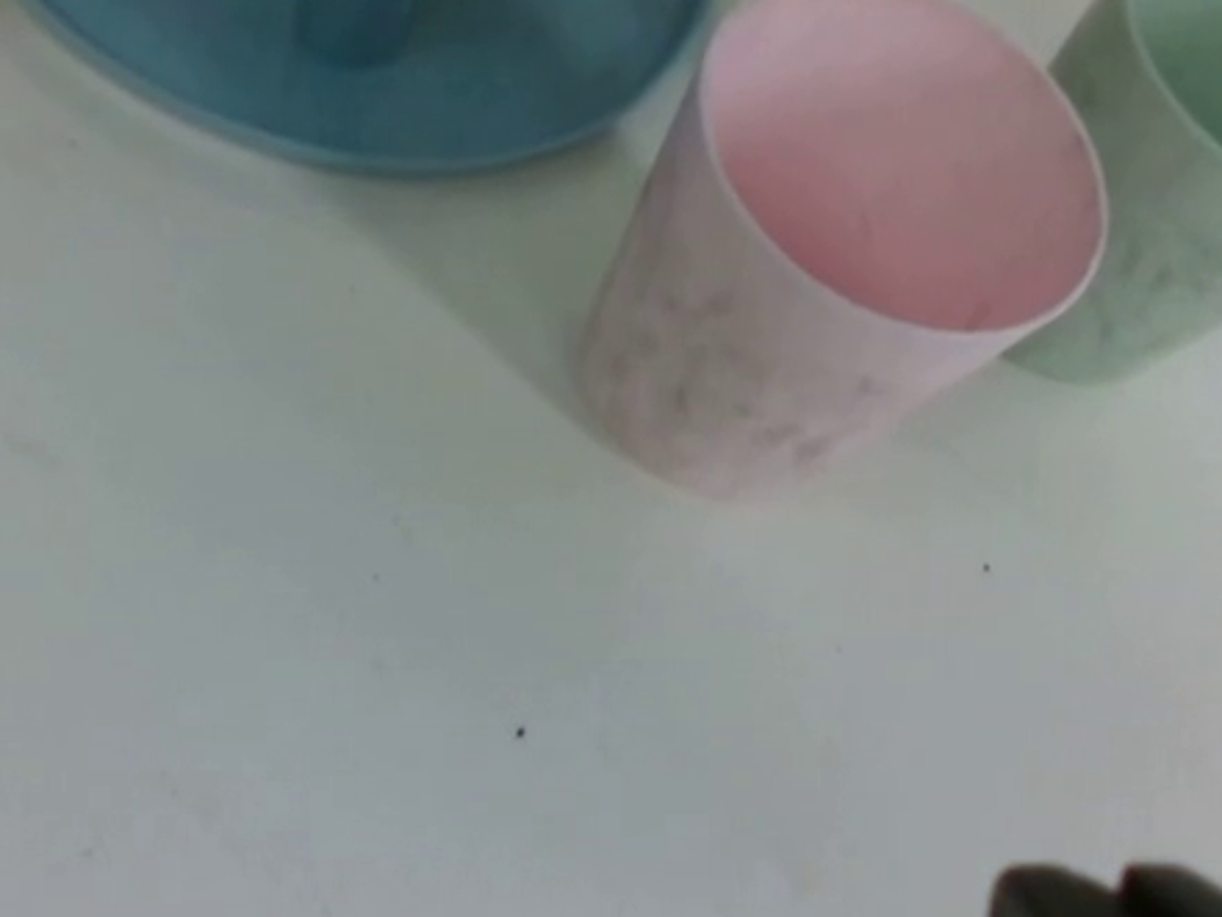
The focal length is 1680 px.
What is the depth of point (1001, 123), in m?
0.317
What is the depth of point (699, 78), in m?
0.283
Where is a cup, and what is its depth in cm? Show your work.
Position in the image: (871, 200)
Edge pixels: (745, 493), (966, 16)
Apparent size = √((966 - 745)² + (493 - 16)²) = 526 px
Physical size ≈ 9.8 cm
Distance from the camera = focal length × physical size / apparent size = 1680 × 9.8 / 526 = 31.3 cm
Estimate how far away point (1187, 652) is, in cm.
37.3
